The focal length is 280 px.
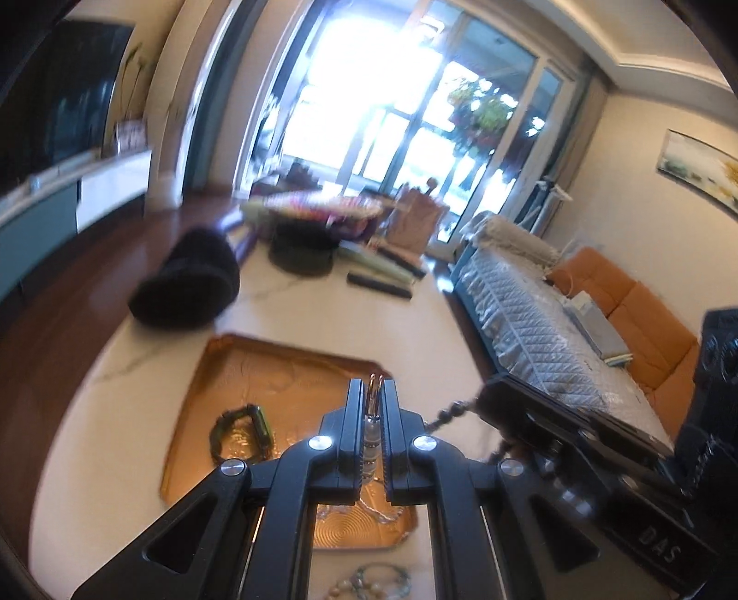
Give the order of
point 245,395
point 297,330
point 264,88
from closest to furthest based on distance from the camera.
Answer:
point 245,395
point 297,330
point 264,88

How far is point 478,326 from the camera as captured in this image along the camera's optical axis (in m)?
1.391

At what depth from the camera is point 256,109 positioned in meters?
1.503

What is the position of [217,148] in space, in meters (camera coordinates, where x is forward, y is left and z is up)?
(1.581, 1.103, 1.184)

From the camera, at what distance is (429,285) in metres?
0.736

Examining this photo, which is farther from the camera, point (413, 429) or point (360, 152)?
point (360, 152)

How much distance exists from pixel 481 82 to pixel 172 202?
2.399m

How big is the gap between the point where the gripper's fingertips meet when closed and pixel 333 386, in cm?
24.6

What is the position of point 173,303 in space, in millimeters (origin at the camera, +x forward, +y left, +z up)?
(270, 227, 11)

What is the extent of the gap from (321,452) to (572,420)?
0.301ft

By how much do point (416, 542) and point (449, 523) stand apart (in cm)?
26.6

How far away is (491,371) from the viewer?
1.241m

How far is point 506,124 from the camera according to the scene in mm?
1741

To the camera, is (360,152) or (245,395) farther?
(360,152)

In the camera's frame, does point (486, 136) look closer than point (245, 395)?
No

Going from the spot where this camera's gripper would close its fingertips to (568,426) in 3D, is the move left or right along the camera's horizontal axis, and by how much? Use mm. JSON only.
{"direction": "right", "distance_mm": 75}

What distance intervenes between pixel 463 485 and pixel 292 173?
0.901 metres

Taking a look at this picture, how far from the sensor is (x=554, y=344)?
2.956 feet

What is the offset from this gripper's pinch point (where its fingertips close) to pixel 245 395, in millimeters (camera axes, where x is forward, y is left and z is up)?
(169, 145, -63)

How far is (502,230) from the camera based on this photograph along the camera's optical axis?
1526 mm

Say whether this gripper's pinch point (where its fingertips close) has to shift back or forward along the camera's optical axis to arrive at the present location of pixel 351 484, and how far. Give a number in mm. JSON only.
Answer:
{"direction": "back", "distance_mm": 64}

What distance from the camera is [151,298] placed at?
24.5 centimetres

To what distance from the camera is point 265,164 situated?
2592 mm

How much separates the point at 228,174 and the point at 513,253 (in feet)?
6.745

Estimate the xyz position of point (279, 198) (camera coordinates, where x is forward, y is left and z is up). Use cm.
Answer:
(60.0, 21.1, 26.6)

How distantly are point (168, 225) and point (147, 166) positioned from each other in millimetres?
377

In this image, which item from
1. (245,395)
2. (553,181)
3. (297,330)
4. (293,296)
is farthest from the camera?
(553,181)
